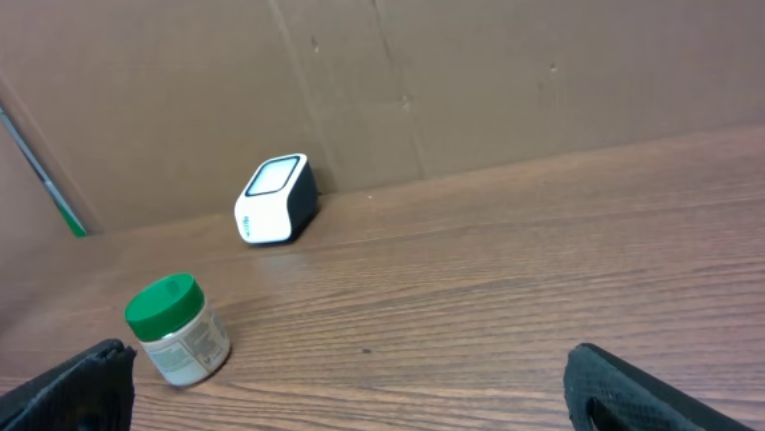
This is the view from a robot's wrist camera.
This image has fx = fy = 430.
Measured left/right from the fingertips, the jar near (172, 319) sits 16.1 cm to the left.
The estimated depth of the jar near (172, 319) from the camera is 36.7 cm.
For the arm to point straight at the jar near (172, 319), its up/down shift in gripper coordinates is 17.0 cm down.
